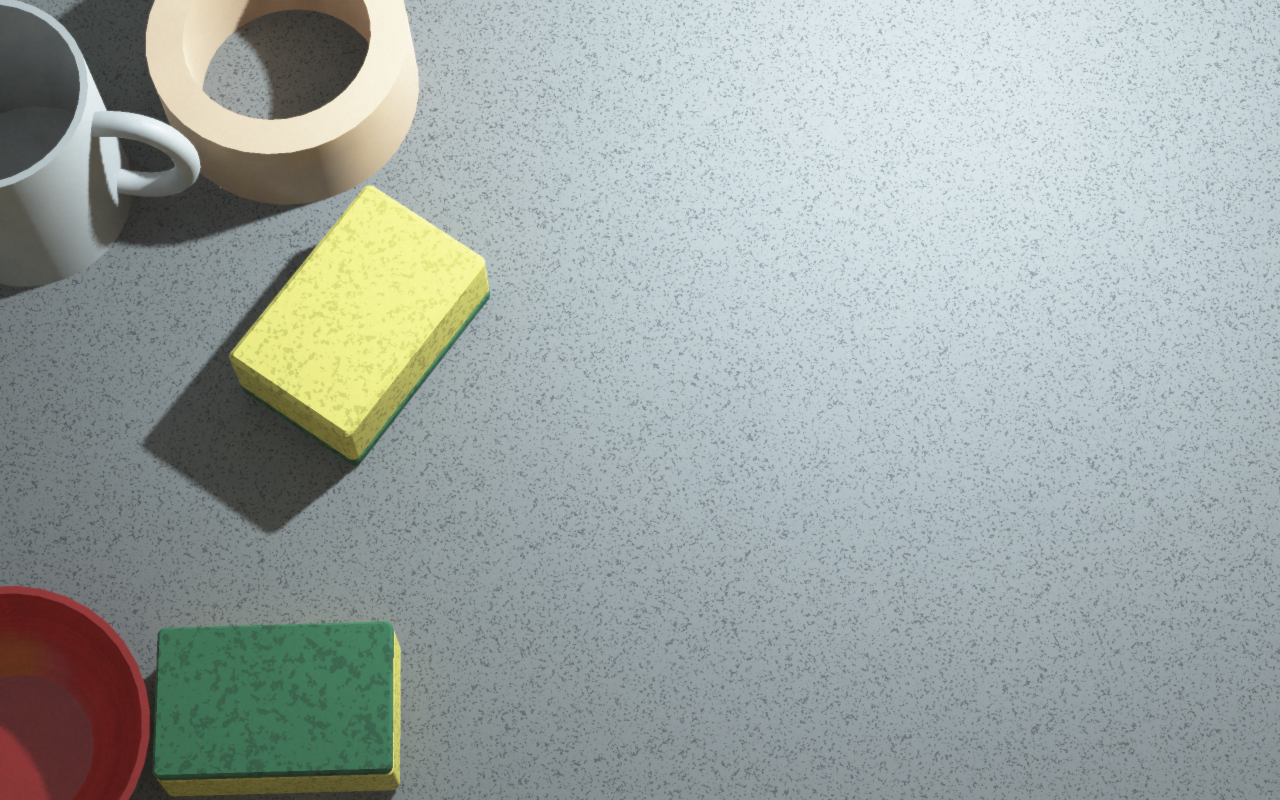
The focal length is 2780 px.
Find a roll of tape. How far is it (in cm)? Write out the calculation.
Location: (295, 144)
Edges: (161, 102), (416, 102)
Span in the image = 416 - 161 = 255 px
Physical span ~ 10.4 cm
Distance = focal length * physical span / span in the image = 2780 * 10.4 / 255 = 113.4 cm
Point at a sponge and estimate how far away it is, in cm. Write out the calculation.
Location: (361, 324)
Edges: (286, 420), (435, 228)
Span in the image = sqrt((435 - 286)**2 + (420 - 228)**2) = 243 px
Physical span ~ 9.6 cm
Distance = focal length * physical span / span in the image = 2780 * 9.6 / 243 = 109.8 cm
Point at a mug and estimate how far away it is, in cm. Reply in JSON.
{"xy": [83, 168], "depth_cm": 107.8}
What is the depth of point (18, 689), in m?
1.069
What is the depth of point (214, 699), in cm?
103.6
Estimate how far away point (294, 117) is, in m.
1.105
